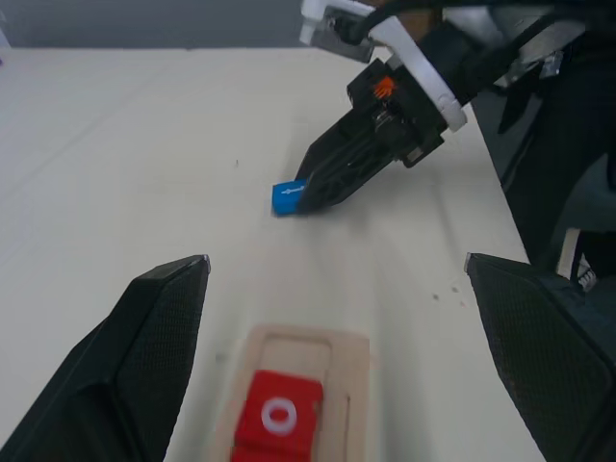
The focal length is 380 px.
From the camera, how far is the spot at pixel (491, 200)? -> Maybe 10 in.
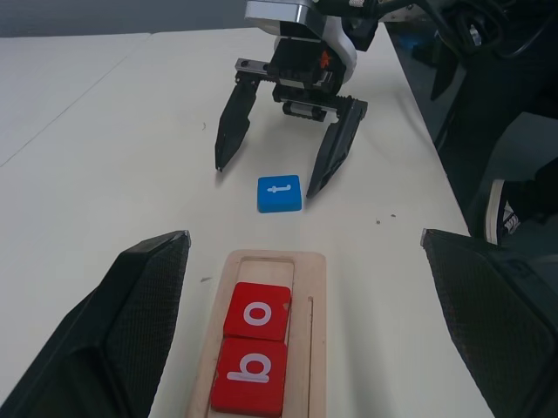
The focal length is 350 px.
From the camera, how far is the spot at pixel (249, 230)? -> Maybe 9 in.
